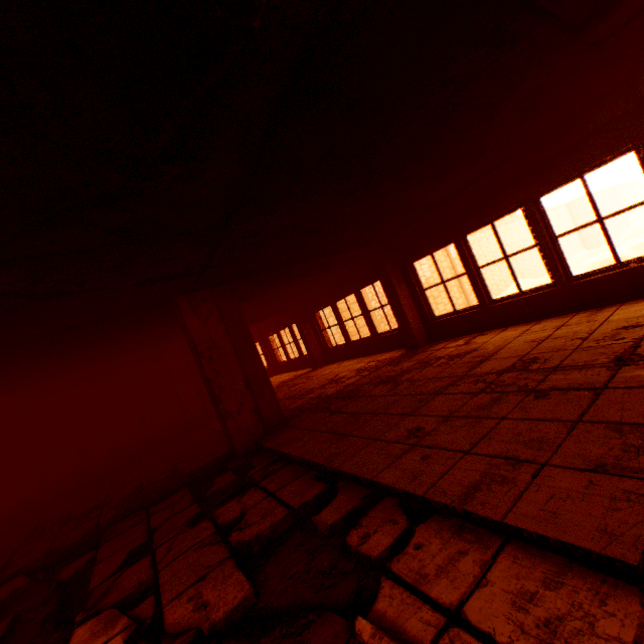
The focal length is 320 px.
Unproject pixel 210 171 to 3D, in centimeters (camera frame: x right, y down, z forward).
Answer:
(-81, -110, 236)

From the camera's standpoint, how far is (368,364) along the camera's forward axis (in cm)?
811

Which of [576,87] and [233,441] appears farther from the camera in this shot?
[233,441]

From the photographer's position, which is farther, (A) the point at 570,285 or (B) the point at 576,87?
(A) the point at 570,285

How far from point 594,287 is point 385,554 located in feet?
17.2

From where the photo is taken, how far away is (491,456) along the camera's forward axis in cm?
229

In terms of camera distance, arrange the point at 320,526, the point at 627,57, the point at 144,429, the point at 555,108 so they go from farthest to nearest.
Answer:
the point at 144,429
the point at 555,108
the point at 627,57
the point at 320,526

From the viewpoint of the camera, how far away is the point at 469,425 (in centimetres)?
287

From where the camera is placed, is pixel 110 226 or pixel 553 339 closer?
pixel 110 226

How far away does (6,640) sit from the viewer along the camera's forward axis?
2635 mm

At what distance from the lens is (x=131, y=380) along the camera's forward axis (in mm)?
8906

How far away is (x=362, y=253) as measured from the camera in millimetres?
7367

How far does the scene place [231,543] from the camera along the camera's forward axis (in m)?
2.75

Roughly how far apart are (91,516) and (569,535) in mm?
5981

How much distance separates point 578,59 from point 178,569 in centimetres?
557

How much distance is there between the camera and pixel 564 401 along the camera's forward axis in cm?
261

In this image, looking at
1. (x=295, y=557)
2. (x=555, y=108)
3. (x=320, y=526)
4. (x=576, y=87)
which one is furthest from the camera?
(x=555, y=108)

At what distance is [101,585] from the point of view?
2.92 m

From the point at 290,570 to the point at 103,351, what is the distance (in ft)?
22.4

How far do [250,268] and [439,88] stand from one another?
11.8ft

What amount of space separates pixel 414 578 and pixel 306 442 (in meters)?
2.63

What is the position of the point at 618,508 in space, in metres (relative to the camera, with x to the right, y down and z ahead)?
(1.38, 0.87, 1.50)

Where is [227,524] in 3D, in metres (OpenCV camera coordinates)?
(-0.90, 1.94, 3.07)
